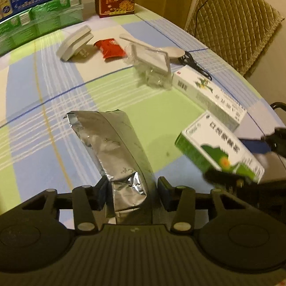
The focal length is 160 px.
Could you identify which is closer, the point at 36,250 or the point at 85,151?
the point at 36,250

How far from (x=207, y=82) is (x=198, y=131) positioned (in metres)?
0.10

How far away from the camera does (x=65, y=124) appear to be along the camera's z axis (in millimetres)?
205

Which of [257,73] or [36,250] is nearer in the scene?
[36,250]

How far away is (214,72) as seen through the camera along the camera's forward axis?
0.29 metres

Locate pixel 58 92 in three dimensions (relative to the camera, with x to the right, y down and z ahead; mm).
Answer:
(-134, -80, 228)

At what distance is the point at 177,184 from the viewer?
0.18 metres

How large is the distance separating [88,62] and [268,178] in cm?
36.8

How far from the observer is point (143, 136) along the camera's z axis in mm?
210

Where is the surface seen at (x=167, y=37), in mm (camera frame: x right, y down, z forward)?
(62, -251, 332)

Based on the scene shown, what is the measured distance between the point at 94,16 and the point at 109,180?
48.9cm

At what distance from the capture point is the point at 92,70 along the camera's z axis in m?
0.26

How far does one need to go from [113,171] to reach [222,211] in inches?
3.16

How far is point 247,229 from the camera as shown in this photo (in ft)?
0.17

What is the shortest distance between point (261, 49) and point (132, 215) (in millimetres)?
774

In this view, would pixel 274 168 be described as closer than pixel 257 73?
Yes

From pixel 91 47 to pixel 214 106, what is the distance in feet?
0.85

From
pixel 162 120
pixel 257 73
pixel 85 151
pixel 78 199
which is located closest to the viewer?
pixel 78 199

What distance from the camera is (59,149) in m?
0.19

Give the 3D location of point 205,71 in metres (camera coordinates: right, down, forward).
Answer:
(0.127, -0.142, 0.290)

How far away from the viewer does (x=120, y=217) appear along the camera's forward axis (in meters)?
0.11

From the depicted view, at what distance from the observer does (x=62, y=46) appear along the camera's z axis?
0.715ft

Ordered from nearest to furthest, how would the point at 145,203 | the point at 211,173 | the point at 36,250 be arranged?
the point at 36,250 → the point at 145,203 → the point at 211,173
